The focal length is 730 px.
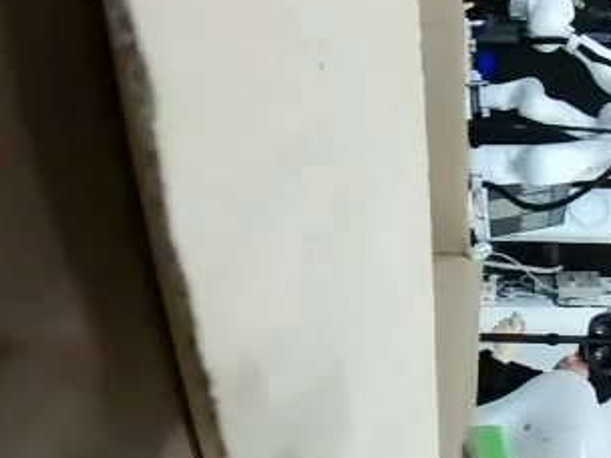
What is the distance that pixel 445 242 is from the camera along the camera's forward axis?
0.483 meters

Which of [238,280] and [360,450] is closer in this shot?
[238,280]

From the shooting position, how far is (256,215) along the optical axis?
0.113 meters

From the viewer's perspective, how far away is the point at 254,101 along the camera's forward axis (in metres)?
0.112

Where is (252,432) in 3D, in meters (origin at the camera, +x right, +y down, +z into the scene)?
(-0.009, 0.032, 0.112)

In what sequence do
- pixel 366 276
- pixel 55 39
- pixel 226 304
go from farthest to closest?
pixel 55 39, pixel 366 276, pixel 226 304

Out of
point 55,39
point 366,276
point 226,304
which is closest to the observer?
point 226,304

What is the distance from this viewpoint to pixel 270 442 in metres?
0.118

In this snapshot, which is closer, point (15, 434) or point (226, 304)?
point (226, 304)

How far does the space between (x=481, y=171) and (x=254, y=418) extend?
206.9 centimetres

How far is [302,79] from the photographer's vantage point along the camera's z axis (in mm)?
128

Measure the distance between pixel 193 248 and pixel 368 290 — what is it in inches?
3.08

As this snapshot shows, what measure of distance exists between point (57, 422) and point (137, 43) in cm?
14.5

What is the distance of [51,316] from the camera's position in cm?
19.6

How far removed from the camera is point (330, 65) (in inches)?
5.47

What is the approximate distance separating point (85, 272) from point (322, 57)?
11.3 centimetres

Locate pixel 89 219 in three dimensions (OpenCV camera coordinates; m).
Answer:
(-0.066, -0.003, 0.215)

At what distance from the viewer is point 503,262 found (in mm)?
5223

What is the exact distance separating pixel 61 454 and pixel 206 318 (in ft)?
0.408

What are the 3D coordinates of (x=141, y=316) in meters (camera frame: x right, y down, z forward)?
(-0.057, 0.030, 0.246)

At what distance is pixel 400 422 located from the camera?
19.9cm

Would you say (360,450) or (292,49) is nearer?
(292,49)

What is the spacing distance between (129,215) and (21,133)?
63mm
